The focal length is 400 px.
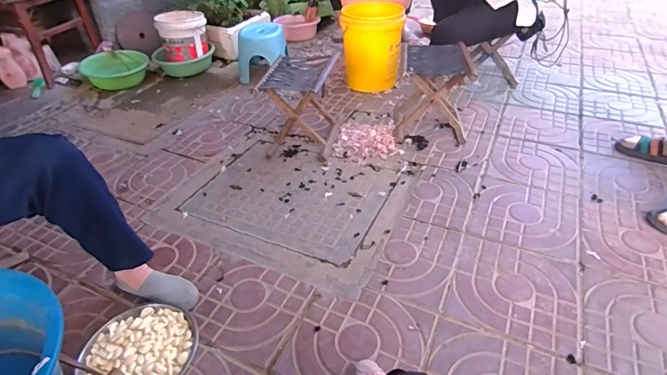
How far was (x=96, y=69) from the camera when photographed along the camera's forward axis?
2065 mm

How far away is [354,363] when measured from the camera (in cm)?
89.2

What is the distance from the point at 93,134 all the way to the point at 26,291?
4.445 ft

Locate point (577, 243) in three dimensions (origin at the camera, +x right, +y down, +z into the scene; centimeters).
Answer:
(71.5, 16.3, 116.6)

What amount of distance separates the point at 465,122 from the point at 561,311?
956 mm

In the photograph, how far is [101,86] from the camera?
207.7 cm

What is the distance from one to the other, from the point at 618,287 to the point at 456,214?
17.95 inches

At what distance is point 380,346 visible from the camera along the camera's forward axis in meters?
0.93

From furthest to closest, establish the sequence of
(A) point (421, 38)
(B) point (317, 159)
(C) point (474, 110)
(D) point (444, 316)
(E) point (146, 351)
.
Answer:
(A) point (421, 38), (C) point (474, 110), (B) point (317, 159), (D) point (444, 316), (E) point (146, 351)

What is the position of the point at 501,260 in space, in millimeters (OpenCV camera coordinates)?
(477, 207, 1130)

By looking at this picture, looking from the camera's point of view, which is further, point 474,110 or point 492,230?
point 474,110

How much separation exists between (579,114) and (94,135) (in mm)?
2107

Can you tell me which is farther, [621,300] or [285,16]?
[285,16]

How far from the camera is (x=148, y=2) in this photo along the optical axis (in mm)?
2378

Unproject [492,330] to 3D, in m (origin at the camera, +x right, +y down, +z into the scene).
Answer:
(0.382, 0.343, 0.956)

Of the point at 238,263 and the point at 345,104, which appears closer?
the point at 238,263

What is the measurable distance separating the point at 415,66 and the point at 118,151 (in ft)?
4.05

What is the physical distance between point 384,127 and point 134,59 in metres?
1.44

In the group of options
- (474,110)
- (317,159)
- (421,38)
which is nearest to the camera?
(317,159)

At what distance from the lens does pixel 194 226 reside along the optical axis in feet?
4.16

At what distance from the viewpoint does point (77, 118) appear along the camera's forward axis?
185.8cm

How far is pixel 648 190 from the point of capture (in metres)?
1.34

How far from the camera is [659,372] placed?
86.4 cm
